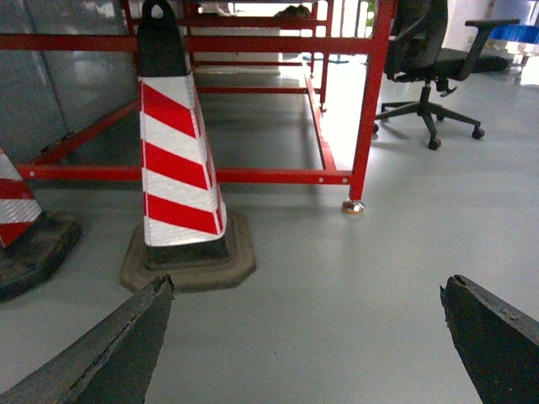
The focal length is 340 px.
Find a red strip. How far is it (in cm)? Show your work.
Position in the image: (165, 210)
Opposite edges: (147, 205), (215, 225)
Span in pixels = √((215 − 147)² + (225 − 205)²) = 71 px
Real span ≈ 17.6 cm
Distance from the camera = focal length × real span / span in pixels = 340 × 17.6 / 71 = 84.3 cm
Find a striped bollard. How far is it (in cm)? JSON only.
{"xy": [188, 240], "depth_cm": 88.9}
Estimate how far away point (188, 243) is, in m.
0.892
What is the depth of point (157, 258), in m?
0.898
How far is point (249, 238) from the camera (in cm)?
104.0
